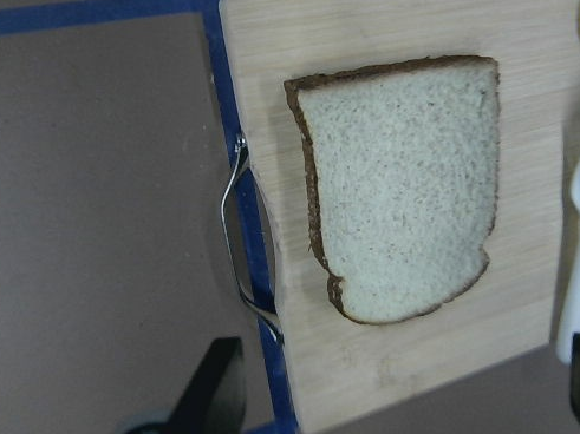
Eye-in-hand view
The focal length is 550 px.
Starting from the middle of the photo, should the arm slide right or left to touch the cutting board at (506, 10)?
Right
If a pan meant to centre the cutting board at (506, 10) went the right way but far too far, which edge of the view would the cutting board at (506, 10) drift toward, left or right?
Left
